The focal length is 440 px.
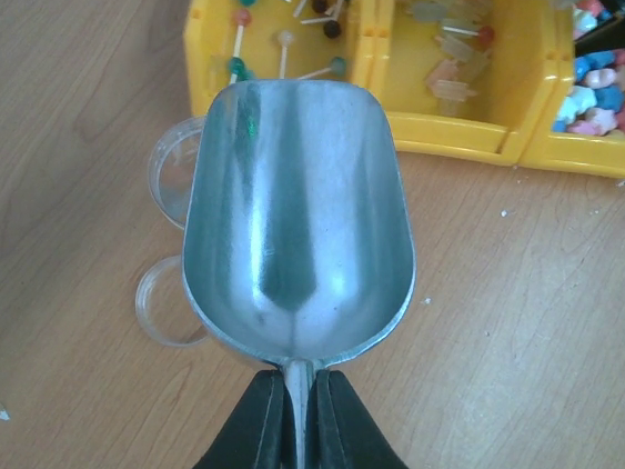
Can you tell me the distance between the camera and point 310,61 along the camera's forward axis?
363 millimetres

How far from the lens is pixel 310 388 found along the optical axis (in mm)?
83

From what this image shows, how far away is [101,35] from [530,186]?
37.6 cm

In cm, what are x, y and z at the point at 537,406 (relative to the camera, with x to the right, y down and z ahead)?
(16.3, 12.4, 31.6)

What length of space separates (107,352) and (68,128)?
181 mm

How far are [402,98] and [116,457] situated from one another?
1.135 feet

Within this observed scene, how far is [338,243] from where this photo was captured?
0.121m

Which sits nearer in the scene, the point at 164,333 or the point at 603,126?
the point at 164,333

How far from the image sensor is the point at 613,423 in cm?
31.6

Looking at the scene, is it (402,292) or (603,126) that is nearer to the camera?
(402,292)

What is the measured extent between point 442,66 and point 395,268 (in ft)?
1.025

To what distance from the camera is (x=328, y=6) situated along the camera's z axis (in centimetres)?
37.6

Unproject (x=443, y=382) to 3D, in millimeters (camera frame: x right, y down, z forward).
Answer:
(95, 108, 315)

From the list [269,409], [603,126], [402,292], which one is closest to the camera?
[269,409]

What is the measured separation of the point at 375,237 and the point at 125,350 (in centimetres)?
25.6

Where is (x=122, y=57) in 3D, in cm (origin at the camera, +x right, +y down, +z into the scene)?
(-15.8, -14.8, 35.7)

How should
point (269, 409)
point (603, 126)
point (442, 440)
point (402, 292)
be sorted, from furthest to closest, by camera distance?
point (603, 126), point (442, 440), point (402, 292), point (269, 409)

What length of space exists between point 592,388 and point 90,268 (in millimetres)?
382

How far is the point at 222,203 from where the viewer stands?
0.393 feet

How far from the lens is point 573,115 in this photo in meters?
0.351

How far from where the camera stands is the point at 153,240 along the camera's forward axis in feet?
1.069

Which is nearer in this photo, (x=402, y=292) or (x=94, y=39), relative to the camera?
(x=402, y=292)

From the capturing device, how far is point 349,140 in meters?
0.131
